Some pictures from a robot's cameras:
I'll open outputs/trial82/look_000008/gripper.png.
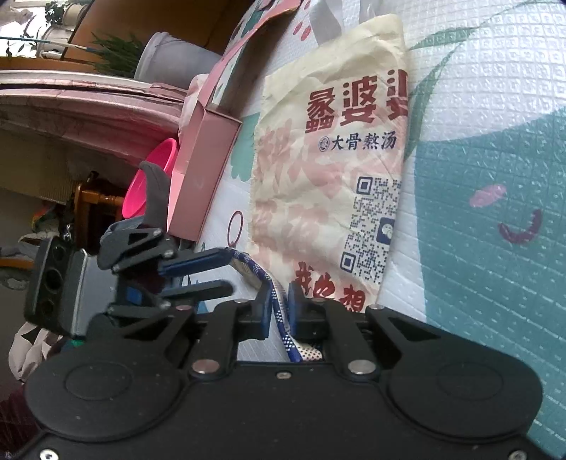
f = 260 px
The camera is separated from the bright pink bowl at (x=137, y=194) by 34.9 inches.
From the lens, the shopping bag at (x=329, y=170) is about 5.7 inches away.
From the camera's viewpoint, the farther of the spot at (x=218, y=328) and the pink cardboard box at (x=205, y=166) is the pink cardboard box at (x=205, y=166).
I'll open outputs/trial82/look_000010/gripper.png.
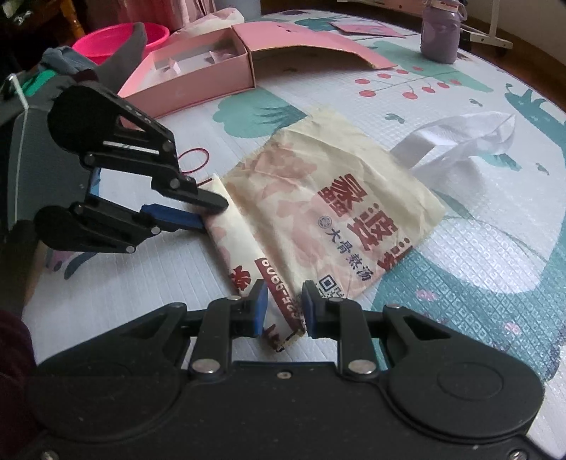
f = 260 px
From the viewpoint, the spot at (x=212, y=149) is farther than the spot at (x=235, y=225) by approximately 3.3 inches.
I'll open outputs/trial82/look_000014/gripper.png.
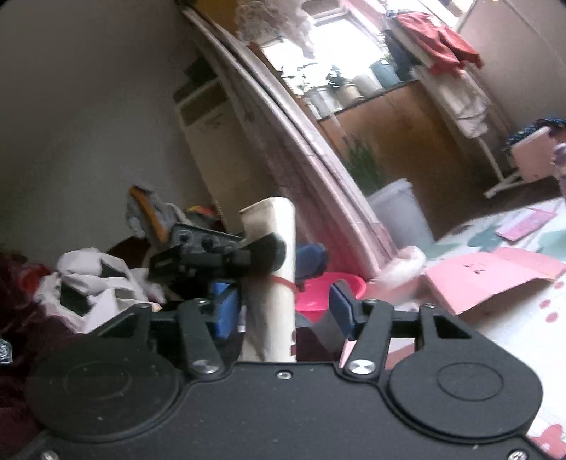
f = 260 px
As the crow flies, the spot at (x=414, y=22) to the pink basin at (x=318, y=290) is 57.4 inches.
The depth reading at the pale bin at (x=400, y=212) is 45.9 inches.
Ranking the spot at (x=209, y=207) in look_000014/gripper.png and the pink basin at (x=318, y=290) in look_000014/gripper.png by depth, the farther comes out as the spot at (x=209, y=207) in look_000014/gripper.png.
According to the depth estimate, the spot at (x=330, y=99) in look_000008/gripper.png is 5.8 inches from the camera.
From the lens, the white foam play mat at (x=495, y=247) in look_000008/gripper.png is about 2.7 inches away.
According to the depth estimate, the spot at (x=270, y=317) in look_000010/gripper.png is 5.7 inches from the camera.
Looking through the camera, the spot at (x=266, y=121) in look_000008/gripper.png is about 8.2 inches away.
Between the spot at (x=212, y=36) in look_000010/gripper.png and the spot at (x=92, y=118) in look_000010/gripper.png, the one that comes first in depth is the spot at (x=92, y=118) in look_000010/gripper.png.
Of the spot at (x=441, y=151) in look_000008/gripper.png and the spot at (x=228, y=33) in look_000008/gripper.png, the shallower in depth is the spot at (x=441, y=151) in look_000008/gripper.png.
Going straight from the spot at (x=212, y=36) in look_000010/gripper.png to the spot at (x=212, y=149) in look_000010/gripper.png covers 19.3 inches.
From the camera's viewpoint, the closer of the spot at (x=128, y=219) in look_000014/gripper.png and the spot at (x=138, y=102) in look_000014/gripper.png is the spot at (x=128, y=219) in look_000014/gripper.png.
